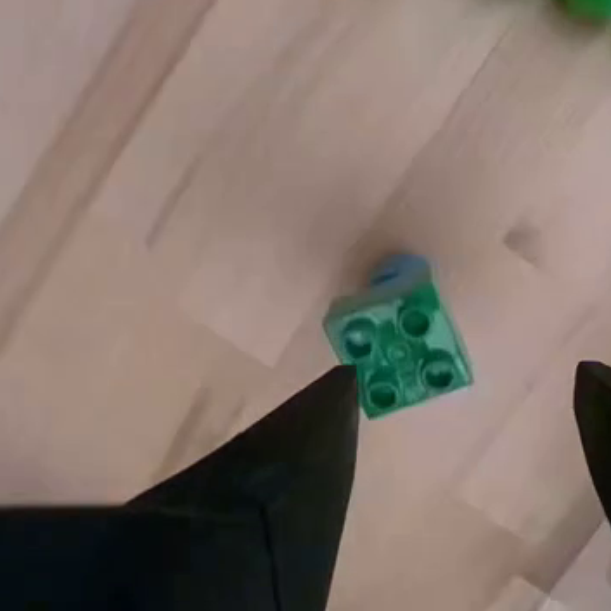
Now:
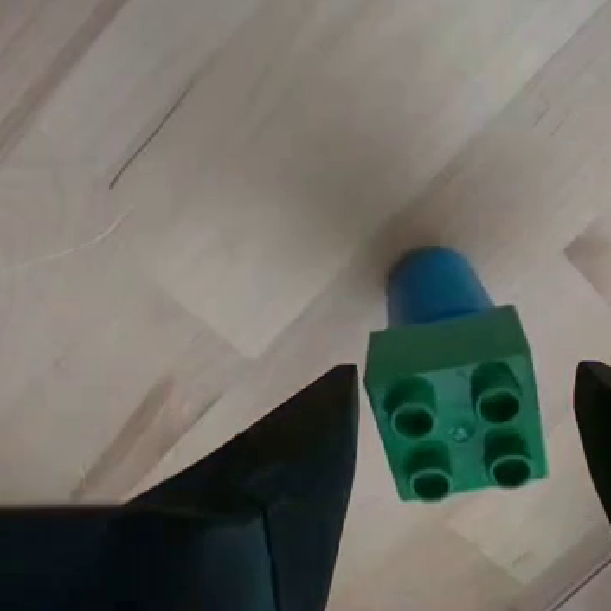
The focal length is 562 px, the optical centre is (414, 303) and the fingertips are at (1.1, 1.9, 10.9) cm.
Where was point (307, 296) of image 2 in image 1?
[306, 304]
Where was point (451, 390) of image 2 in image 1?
[384, 319]
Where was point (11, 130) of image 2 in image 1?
[74, 217]
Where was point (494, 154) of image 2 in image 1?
[433, 173]
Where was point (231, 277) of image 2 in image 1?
[244, 300]
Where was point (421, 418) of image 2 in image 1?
[365, 343]
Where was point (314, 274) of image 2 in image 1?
[309, 284]
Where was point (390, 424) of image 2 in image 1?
[343, 350]
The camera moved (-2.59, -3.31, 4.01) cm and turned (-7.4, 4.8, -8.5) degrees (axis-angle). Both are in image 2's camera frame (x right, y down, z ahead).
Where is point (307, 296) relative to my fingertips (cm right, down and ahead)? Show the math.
Match in image 1: (306, 304)
Lens distortion: small
Corrected for the turn = (306, 304) rotated by (7.4, -4.8, 8.5) degrees = (262, 210)
Shift in y = 210 − 296 = -86 px
Pixels from centre = 210 − 303 = -93 px
Depth = (focal length × move down − pixels from centre × move ahead) / shift = (562 × (-3.31) − (-93) × 4.01) / (-86) = (-1860.22 − (-372.93)) / (-86) = -1487.29 / (-86) = 17.3 cm
Right of the camera = (x − centre x) × depth / focal length = (307 − 414) × 17.3 / 562 = -3.3 cm
Down from the camera = (y − centre y) × depth / focal length = (296 − 303) × 17.3 / 562 = -0.2 cm
From the fingertips = (right, down, depth) − fingertips = (-3.3, -0.2, 17.3) − (1.1, 1.9, 10.9) = (-4.4, -2.1, 6.4) cm
Between the fingers? no
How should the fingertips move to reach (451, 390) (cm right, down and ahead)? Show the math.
Match in image 1: (384, 319)
Lens distortion: small
Corrected for the turn = (384, 319) rotated by (7.4, -4.8, 8.5) degrees = (340, 238)
Shift in y = 238 − 390 = -152 px
Pixels from centre = 238 − 303 = -65 px
Depth = (focal length × move down − pixels from centre × move ahead) / shift = (562 × (-3.31) − (-65) × 4.01) / (-152) = (-1860.22 − (-260.65)) / (-152) = -1599.57 / (-152) = 10.5 cm
Right of the camera = (x − centre x) × depth / focal length = (451 − 414) × 10.5 / 562 = 0.7 cm
Down from the camera = (y − centre y) × depth / focal length = (390 − 303) × 10.5 / 562 = 1.6 cm
From the fingertips = (right, down, depth) − fingertips = (0.7, 1.6, 10.5) − (1.1, 1.9, 10.9) = (-0.4, -0.3, -0.4) cm
Between the fingers? yes
